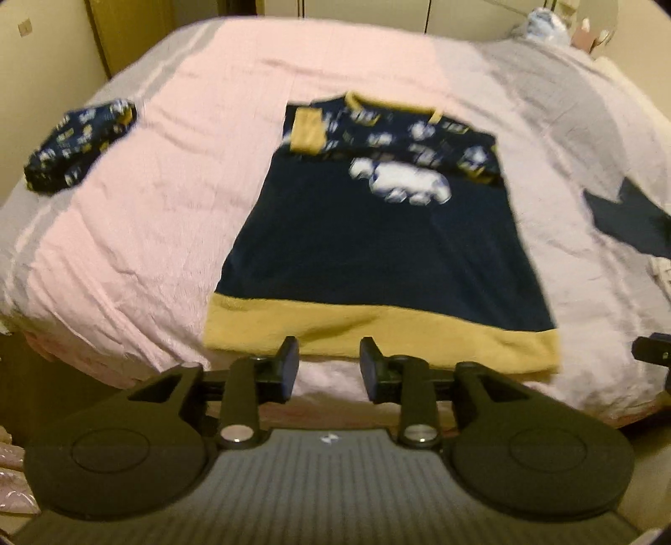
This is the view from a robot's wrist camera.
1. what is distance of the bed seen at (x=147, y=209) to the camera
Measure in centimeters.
47.6
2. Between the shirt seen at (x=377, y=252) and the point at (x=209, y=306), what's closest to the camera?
point at (x=209, y=306)
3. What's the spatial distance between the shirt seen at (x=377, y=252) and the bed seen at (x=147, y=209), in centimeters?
38.7
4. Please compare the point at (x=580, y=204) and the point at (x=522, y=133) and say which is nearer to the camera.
point at (x=580, y=204)
